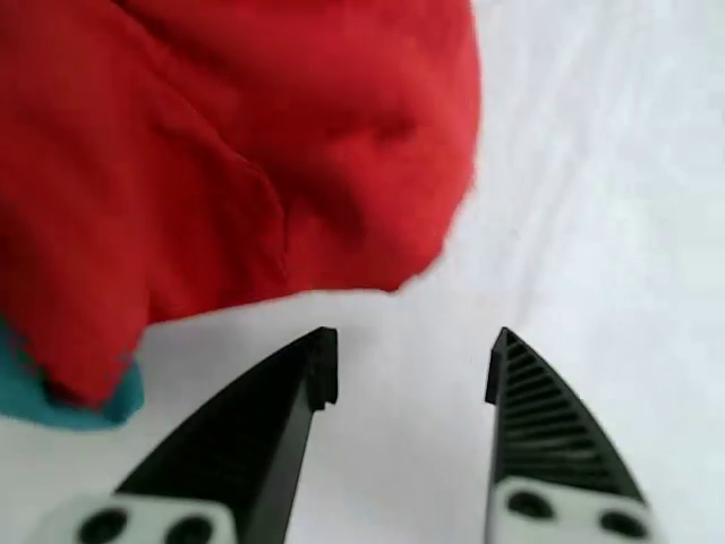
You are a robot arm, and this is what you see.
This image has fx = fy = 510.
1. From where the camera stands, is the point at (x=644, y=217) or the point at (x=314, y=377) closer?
Comparing how far the point at (x=644, y=217) and the point at (x=314, y=377) are from the camera, the nearer is the point at (x=314, y=377).
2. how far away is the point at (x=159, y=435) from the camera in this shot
From the lens, the point at (x=159, y=435) is about 7.5 inches away.
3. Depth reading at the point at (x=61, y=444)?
The point at (x=61, y=444) appears at a camera distance of 7.6 inches.
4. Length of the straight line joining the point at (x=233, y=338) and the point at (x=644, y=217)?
The vector from the point at (x=233, y=338) to the point at (x=644, y=217) has a length of 5.3 inches.
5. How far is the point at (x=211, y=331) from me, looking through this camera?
From the viewpoint of this photo, the point at (x=211, y=331) is 6.9 inches away.
